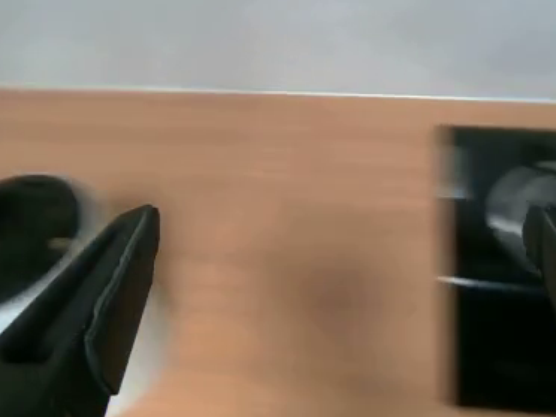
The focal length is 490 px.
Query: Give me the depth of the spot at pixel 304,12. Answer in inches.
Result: Approximately 26.5in.
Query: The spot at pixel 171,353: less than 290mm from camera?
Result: No.
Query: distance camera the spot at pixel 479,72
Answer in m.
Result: Roughly 0.683m.
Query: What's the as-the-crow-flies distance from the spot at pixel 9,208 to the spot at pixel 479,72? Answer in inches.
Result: It's about 23.8in.
